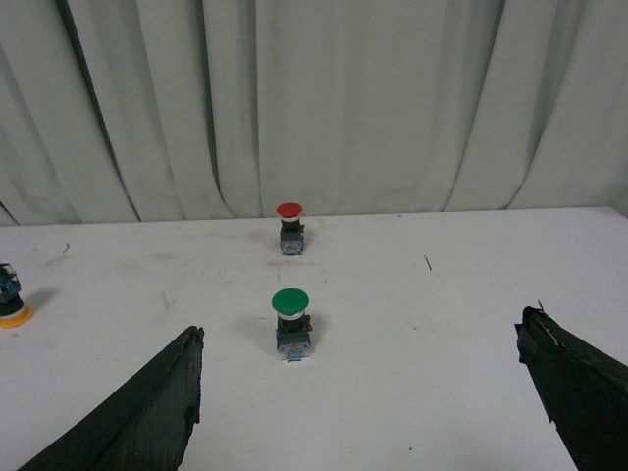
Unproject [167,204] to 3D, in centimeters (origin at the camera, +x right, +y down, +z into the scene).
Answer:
(-26.1, -6.3, 69.1)

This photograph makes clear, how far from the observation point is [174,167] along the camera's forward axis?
637 millimetres

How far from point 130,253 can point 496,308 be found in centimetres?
54.6

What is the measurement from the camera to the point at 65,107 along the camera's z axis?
57.9 centimetres

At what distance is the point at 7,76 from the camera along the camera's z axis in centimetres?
56.2

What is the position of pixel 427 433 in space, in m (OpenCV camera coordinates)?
(0.103, 0.176, 0.354)

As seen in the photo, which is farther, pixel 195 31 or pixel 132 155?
pixel 132 155

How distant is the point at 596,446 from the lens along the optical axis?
7.7 centimetres

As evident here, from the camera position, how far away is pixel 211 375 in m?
0.416

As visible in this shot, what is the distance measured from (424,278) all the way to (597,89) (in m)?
0.382

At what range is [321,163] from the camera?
2.116 ft

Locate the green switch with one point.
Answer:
[291,322]

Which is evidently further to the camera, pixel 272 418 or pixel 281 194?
pixel 281 194

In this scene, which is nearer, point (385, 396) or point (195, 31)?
point (385, 396)

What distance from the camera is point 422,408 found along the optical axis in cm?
37.6

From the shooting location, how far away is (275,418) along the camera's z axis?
37.1 cm

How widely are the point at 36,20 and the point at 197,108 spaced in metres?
0.227

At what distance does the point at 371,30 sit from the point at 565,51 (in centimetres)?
27.9
